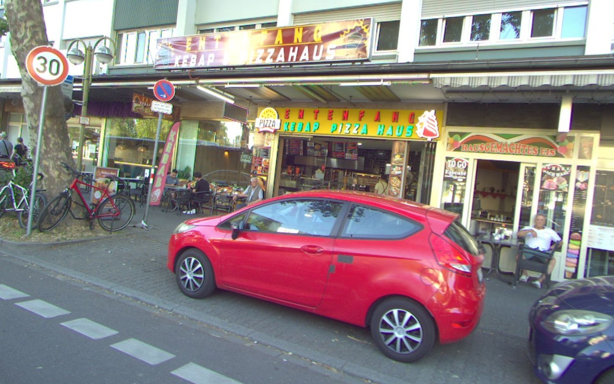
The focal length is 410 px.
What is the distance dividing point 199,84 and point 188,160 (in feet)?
12.4

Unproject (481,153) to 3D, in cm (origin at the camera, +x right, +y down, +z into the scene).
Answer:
(368, -80, 893)

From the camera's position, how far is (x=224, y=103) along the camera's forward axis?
12244 millimetres

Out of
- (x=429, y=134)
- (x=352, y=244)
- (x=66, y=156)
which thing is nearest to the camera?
(x=352, y=244)

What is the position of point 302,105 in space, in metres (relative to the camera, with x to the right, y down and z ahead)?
(-0.13, -2.21, 10.99)

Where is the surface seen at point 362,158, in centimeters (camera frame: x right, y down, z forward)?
(211, -124, 1604)

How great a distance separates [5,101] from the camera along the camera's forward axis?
18.0 metres

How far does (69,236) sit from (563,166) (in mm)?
9229

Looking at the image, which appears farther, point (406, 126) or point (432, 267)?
point (406, 126)

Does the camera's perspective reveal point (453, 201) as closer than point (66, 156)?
No

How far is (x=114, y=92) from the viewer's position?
1288cm

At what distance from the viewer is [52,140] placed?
6955 millimetres

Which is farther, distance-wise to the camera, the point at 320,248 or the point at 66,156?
the point at 66,156

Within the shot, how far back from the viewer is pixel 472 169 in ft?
29.7

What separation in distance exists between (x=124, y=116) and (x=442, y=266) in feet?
42.8

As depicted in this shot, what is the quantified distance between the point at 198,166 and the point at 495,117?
875 cm

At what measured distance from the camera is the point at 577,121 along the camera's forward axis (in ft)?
26.9

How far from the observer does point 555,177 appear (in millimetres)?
8351

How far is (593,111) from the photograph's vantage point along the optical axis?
8.09 meters

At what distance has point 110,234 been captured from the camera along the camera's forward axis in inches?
299

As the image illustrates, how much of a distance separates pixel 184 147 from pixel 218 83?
13.8 feet

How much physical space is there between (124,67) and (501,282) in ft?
42.4

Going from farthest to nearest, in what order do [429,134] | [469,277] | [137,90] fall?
[137,90], [429,134], [469,277]
